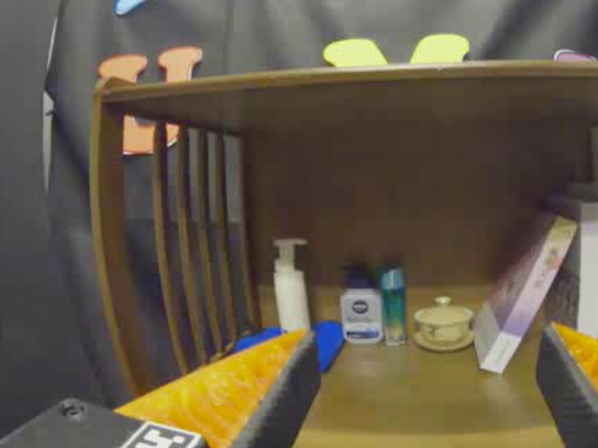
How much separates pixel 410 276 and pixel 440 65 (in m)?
0.480

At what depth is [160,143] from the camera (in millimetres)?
539

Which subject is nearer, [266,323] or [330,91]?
[330,91]

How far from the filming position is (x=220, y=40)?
3.354 feet

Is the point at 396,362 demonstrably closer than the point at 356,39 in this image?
Yes

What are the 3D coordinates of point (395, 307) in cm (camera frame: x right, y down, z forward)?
(14.4, 15.2, 67.6)

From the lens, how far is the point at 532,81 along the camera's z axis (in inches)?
11.52

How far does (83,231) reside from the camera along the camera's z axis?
1196 millimetres

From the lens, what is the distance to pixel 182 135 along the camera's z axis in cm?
57.5

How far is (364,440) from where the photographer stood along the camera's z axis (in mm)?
436

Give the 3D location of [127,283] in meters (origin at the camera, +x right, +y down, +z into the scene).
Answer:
(-0.187, 0.077, 0.442)

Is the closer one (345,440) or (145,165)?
(345,440)

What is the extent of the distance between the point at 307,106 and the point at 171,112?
152 mm

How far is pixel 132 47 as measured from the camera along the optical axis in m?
1.076

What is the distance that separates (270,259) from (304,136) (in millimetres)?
245

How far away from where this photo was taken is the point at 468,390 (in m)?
0.518

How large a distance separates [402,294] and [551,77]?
18.73 inches
